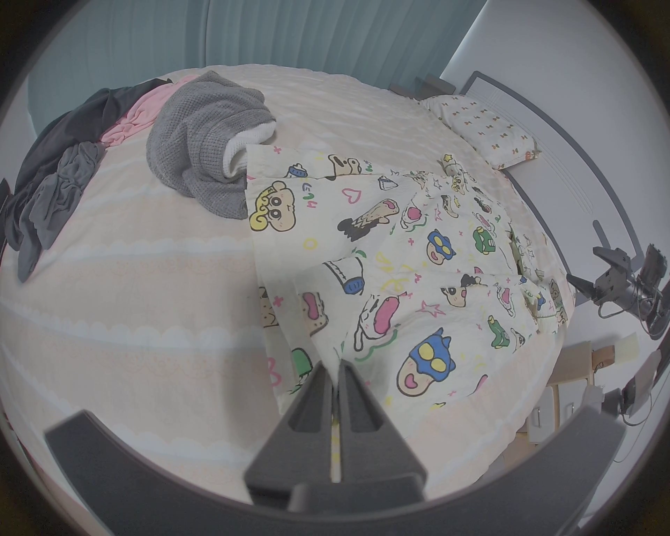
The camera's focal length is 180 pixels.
the spot at pixel <270, 140>-the spot at pixel <397, 273> closer to camera:
The spot at pixel <397, 273>
the spot at pixel <275, 283> camera range:
12.9 cm
distance camera to the spot at pixel <169, 316>:
10.3 cm
the spot at pixel <275, 283> to the spot at pixel <370, 198> dist:
13.5 cm
the spot at pixel <427, 319> depth estimate:
12.8 cm
